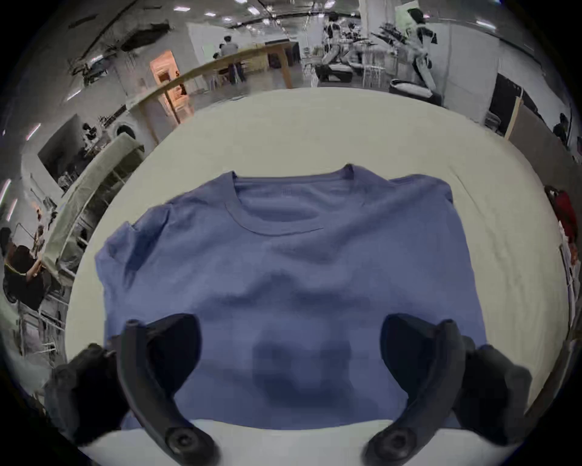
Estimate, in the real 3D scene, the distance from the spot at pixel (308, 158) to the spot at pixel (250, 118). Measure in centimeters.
~26.2 cm.
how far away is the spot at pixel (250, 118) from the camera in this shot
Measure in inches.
~14.6 in.
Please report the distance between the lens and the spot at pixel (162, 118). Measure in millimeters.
~1442 mm.
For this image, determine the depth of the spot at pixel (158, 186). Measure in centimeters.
~28.0 cm.
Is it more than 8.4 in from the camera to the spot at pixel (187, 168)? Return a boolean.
True
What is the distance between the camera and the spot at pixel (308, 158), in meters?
~0.235 m.
